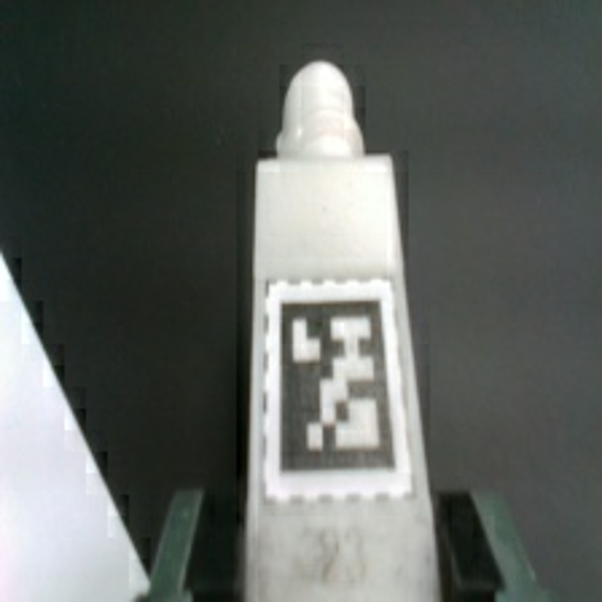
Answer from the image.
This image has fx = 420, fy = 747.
Judging by eye, the leg at (x=334, y=270) is 0.079 m from the camera.
The z-distance from the camera to pixel (x=65, y=315) is 0.117 m.
As for pixel (x=49, y=76) and pixel (x=334, y=221), the farther away is pixel (x=49, y=76).
From the lens, pixel (x=342, y=127) is about 0.096 m away.
Pixel (x=272, y=213) lies at roughly 0.081 m from the camera.
Pixel (x=111, y=339) is at a depth of 0.115 m.
The picture puts pixel (x=256, y=485) at a depth of 0.066 m.
The vector from the leg at (x=334, y=270) to pixel (x=272, y=213) has a length of 0.013 m.
